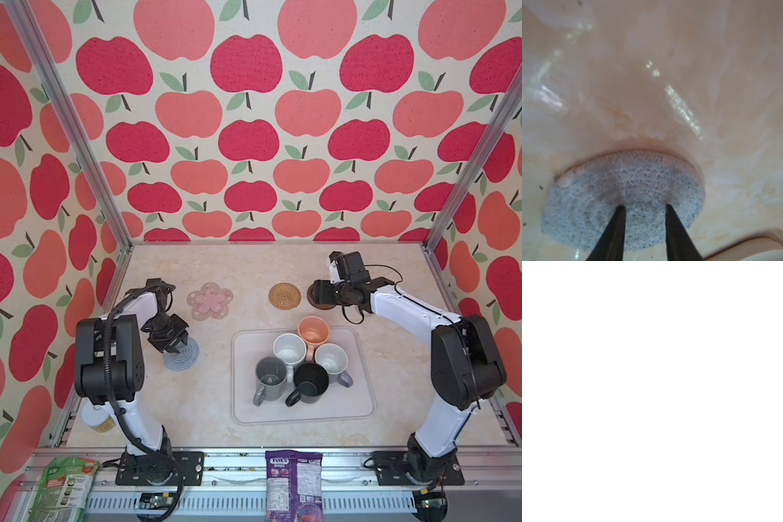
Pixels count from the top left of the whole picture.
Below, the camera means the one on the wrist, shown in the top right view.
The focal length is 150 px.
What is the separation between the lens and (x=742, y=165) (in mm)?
100

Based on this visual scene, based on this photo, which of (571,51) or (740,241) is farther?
(740,241)

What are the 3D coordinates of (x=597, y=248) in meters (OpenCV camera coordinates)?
(-0.023, 0.046, 0.061)

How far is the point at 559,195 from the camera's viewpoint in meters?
0.080

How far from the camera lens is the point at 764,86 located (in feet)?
0.229

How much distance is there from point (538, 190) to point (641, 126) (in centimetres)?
7.0

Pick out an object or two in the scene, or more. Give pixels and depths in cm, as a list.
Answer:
- grey-blue crocheted coaster (631,176): 8.1 cm

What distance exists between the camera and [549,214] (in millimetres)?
88

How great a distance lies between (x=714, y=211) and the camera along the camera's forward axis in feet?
0.427

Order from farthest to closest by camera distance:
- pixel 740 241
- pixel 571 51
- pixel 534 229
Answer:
pixel 740 241 > pixel 534 229 > pixel 571 51

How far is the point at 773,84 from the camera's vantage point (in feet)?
0.230

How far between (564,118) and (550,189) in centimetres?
4.6

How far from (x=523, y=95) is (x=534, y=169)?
3.8 cm

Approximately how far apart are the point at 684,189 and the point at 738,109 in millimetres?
55

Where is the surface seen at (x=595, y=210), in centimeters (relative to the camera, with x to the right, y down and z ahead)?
(-3.6, 4.7, 9.0)

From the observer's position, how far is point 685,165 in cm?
8.8

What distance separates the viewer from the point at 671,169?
8.5 cm

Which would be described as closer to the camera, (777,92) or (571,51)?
(571,51)
